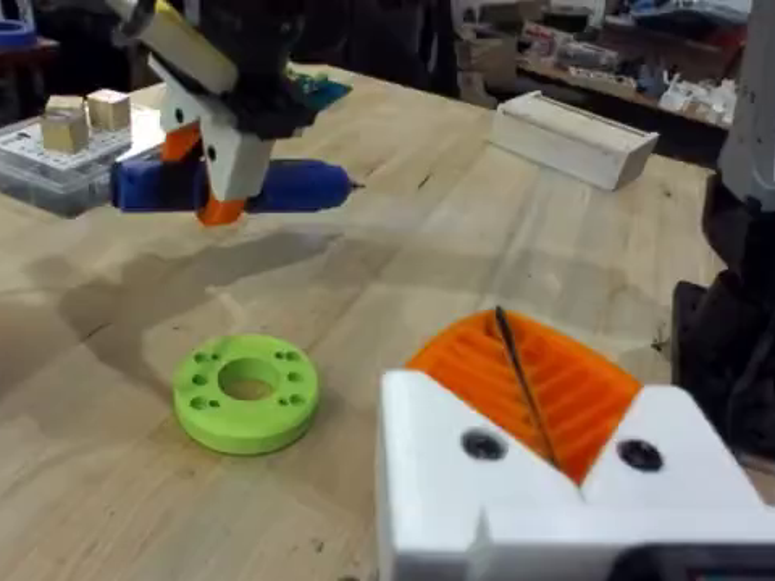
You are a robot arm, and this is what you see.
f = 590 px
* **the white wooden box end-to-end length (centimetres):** 19.6
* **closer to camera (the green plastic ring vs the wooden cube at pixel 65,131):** green plastic ring
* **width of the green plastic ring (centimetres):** 8.3
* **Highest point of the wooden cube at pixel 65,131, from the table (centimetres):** 6.5
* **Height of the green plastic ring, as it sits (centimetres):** 2.1
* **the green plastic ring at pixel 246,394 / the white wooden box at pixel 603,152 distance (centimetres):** 55.5
